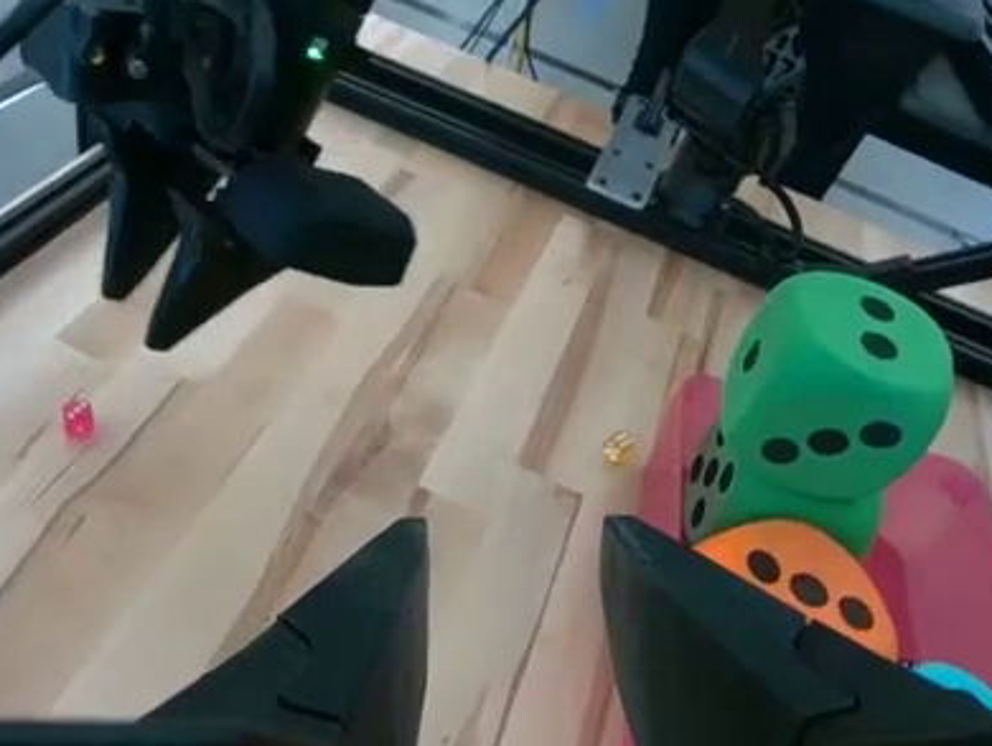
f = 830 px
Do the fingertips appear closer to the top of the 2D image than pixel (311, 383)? No.
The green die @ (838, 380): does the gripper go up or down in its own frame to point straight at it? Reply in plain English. Move the gripper down.
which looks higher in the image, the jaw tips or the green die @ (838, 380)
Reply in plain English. In the image, the green die @ (838, 380) appears higher than the jaw tips.
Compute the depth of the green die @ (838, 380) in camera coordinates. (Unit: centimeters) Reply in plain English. Approximately 34.1 cm.
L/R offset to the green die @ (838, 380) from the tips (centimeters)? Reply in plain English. 15.2 cm right, approximately.
